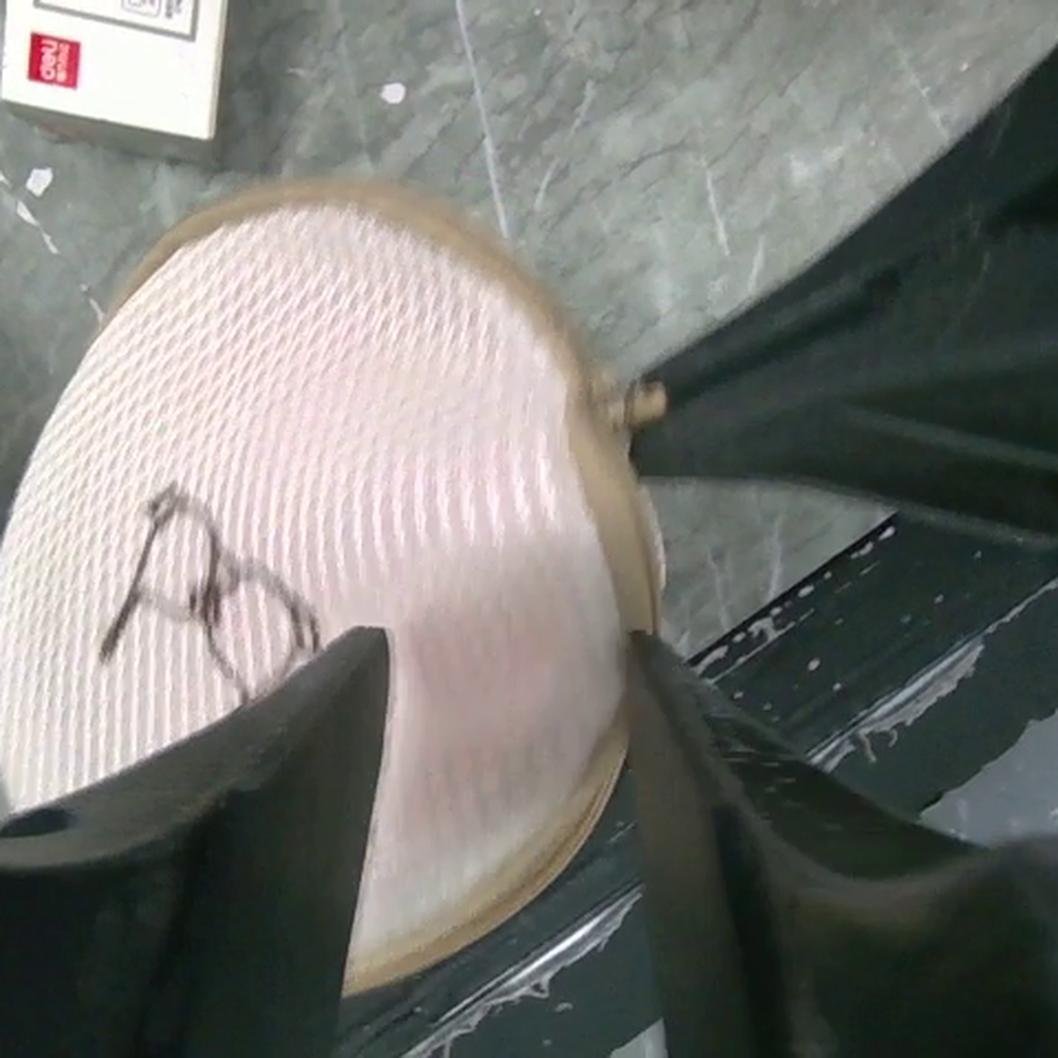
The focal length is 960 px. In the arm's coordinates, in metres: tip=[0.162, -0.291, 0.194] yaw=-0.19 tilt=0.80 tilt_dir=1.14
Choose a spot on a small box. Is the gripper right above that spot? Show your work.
Small box: at (111, 60)
Where the gripper would land: (507, 646)
Error right in the picture ≈ -0.081 m
Error up in the picture ≈ 0.131 m
Picture right, in the arm's axes = (cos(yaw), sin(yaw)) = (cos(-0.19), sin(-0.19)) = (0.982, -0.189)
Picture up, in the arm's axes = (-sin(yaw), cos(yaw)) = (0.189, 0.982)
Move = error right × picture right + error up × picture up = -0.081 × (0.982, -0.189) + 0.131 × (0.189, 0.982) = (-0.055, 0.144) m
Goal = tip + move = (0.162, -0.291) + (-0.055, 0.144) = (0.107, -0.147) m
Distance to move = √((-0.055)² + 0.144²) = 0.154 m
Lined up (within 0.02 m)? 0.154 ≥ 0.02, so no
